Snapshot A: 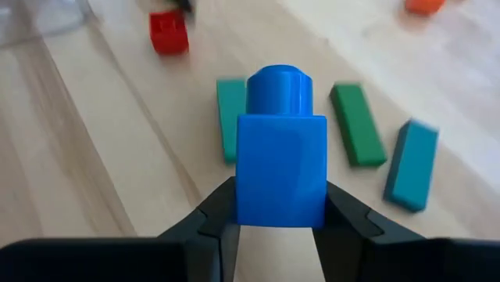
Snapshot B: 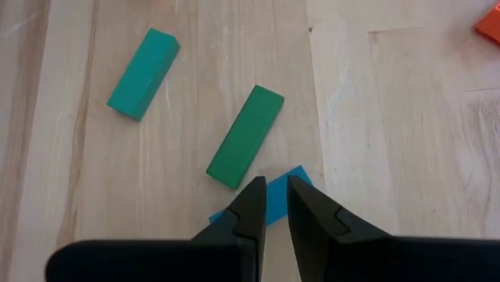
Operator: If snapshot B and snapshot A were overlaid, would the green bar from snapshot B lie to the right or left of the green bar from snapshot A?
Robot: Left
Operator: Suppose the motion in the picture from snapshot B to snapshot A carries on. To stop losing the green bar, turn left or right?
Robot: Right
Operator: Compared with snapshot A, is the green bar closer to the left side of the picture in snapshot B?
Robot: Yes
